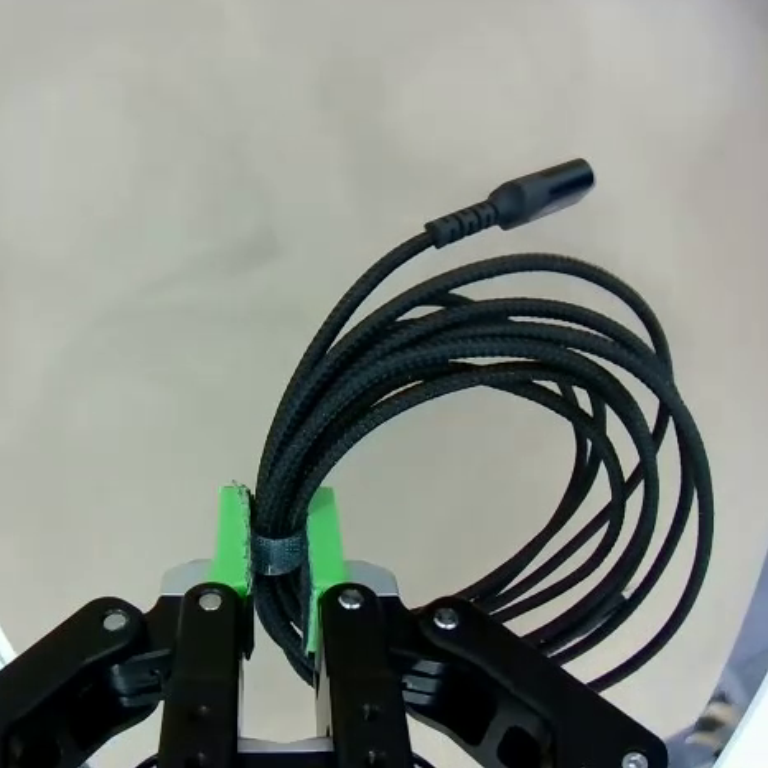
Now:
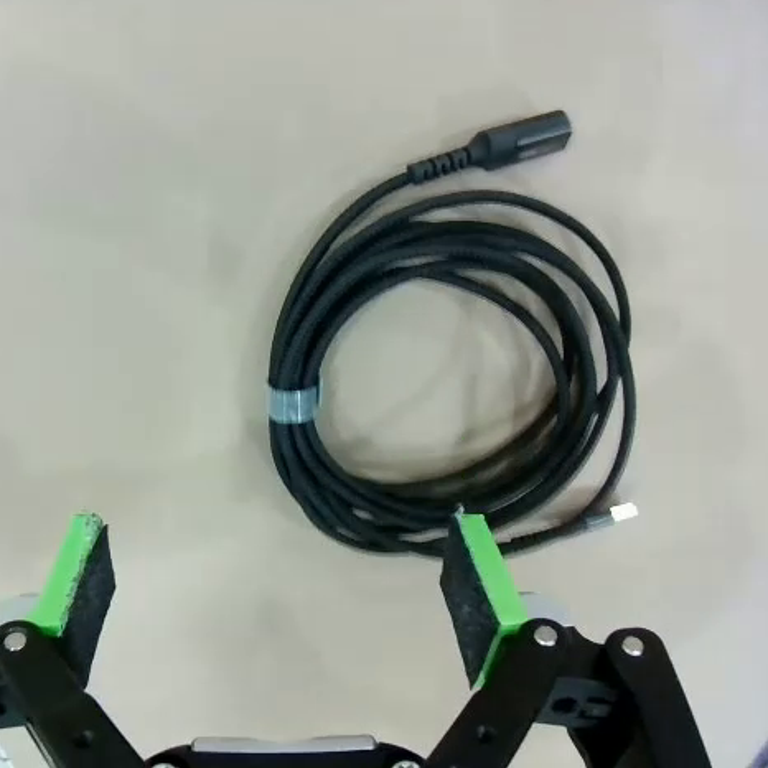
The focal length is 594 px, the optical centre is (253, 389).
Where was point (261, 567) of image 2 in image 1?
[203, 374]
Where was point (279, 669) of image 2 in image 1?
[237, 483]
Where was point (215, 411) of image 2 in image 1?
[147, 236]
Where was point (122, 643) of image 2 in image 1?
[98, 476]
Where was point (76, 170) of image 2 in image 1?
[28, 75]
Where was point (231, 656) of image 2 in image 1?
[193, 474]
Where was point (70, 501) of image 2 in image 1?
[42, 338]
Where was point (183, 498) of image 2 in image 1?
[132, 317]
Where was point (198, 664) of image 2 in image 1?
[166, 488]
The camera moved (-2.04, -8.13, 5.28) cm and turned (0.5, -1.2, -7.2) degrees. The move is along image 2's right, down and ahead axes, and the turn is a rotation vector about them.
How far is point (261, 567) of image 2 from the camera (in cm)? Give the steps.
Same point in image 1: (203, 374)
Lens distortion: small
Corrected for the turn = (203, 374) rotated by (-0.5, 1.2, 7.2) degrees = (217, 374)
Shift in y = 374 - 567 = -193 px
Pixels from centre = 374 - 389 = -15 px
Depth = (focal length * move down - pixels from centre * move ahead) / shift = (594 * (-8.13) - (-15) * 5.28) / (-193) = (-4829.22 - (-79.2)) / (-193) = -4750.02 / (-193) = 24.6 cm
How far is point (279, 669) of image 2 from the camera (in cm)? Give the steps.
Same point in image 1: (237, 483)
Lens distortion: too large to triangulate
Depth by eye ≈ 26.1 cm
